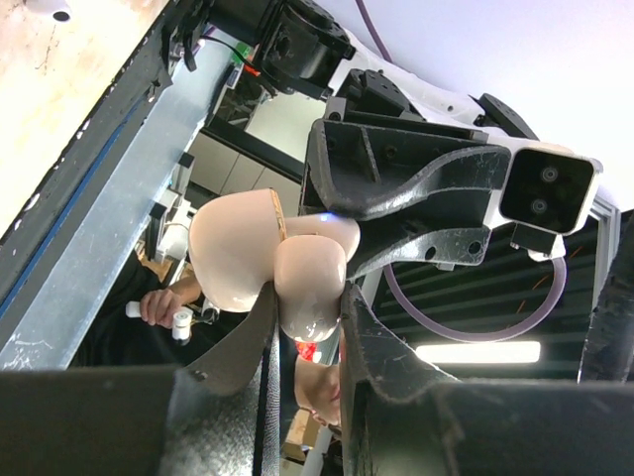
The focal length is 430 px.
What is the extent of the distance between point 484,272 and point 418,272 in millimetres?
805

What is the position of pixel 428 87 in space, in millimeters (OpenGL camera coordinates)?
(127, 171, -488)

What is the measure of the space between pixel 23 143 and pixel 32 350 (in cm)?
31.3

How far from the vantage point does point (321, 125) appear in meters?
0.200

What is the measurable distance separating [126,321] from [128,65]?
85.6cm

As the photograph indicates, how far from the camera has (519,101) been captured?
814 mm

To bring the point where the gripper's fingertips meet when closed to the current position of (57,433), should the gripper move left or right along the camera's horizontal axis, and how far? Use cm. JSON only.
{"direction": "left", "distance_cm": 1.8}

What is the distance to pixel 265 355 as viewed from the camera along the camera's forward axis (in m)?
0.090

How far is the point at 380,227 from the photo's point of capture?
0.184 metres

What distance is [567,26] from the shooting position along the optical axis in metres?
0.664

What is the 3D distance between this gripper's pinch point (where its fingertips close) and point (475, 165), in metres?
0.112

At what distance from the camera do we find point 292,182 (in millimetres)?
5177

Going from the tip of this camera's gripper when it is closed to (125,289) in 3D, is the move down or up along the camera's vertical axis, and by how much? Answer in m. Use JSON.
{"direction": "down", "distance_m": 0.107}

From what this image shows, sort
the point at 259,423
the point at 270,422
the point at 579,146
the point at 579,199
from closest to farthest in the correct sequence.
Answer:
the point at 259,423
the point at 270,422
the point at 579,199
the point at 579,146

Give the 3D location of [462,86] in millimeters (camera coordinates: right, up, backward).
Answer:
(283, 294, -832)

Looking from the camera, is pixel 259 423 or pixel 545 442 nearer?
pixel 545 442

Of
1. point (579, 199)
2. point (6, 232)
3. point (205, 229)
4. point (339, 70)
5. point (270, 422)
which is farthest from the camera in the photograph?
point (339, 70)

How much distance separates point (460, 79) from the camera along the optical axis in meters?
0.818

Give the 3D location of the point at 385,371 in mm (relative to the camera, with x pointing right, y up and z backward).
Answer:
(13, -25, -80)

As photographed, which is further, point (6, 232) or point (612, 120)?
point (612, 120)

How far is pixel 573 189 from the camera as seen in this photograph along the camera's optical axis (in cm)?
22.8

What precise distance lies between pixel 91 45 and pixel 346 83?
0.185m

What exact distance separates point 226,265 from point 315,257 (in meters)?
0.031

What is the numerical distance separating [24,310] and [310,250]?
345 millimetres

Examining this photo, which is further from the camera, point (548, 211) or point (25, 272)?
point (25, 272)

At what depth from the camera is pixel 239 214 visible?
0.137m

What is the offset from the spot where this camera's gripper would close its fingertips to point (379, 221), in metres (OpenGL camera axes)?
(0.029, 0.026, -0.039)
